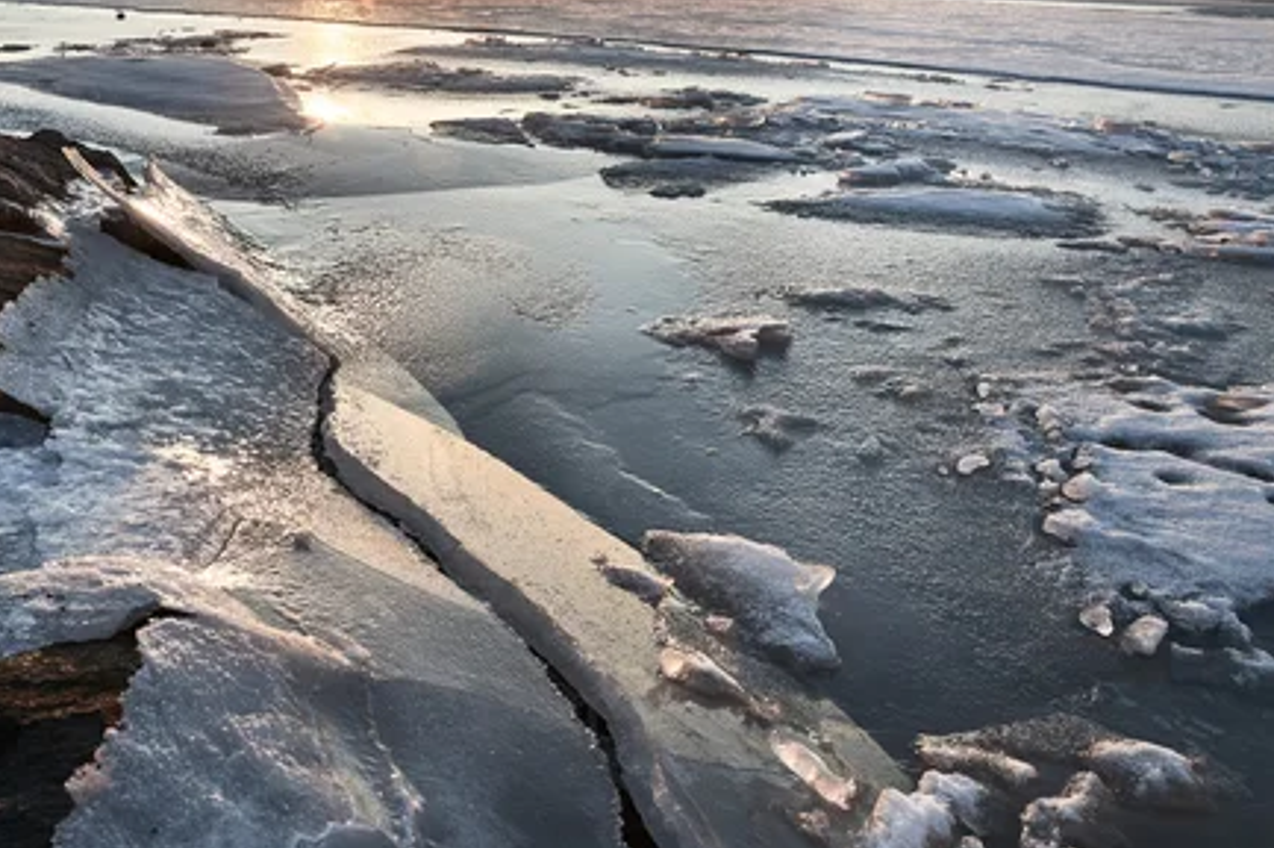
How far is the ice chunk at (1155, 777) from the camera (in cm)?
241.4
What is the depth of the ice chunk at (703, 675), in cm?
266.8
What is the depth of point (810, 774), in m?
2.381
